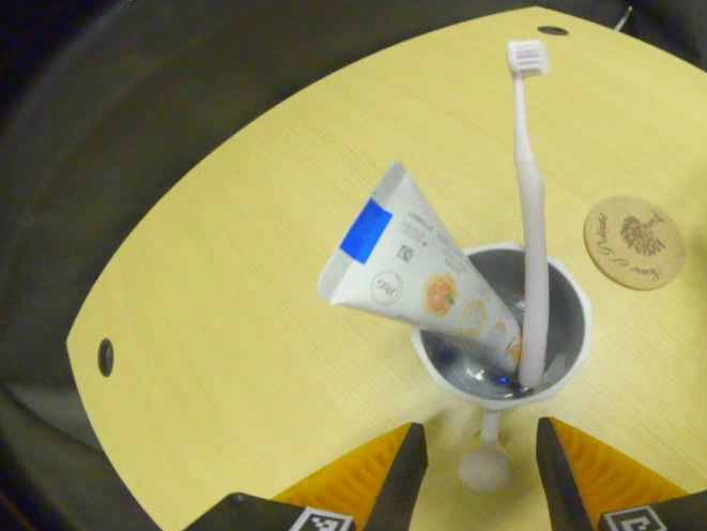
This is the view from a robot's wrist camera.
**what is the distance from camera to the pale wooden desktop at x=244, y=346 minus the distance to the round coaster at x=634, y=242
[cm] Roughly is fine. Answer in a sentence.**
Compared with the round coaster at x=634, y=242, the pale wooden desktop at x=244, y=346 is farther from the lens by 11 centimeters.

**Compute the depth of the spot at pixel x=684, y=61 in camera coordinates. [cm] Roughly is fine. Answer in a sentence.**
Measured from the camera, the spot at pixel x=684, y=61 is 30 centimeters away.

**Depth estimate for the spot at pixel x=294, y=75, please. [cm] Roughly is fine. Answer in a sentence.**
The spot at pixel x=294, y=75 sits 49 centimeters from the camera.

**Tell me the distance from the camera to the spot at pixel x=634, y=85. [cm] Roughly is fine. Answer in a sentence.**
The distance from the camera to the spot at pixel x=634, y=85 is 30 centimeters.

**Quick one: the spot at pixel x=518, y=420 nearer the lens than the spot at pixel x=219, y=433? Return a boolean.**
True

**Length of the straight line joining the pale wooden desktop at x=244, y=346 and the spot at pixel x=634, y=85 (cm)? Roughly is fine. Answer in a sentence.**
The pale wooden desktop at x=244, y=346 and the spot at pixel x=634, y=85 are 61 centimeters apart.

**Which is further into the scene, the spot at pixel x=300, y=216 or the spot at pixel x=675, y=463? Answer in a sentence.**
In terms of distance to the camera, between the spot at pixel x=300, y=216 and the spot at pixel x=675, y=463 the larger belongs to the spot at pixel x=300, y=216.

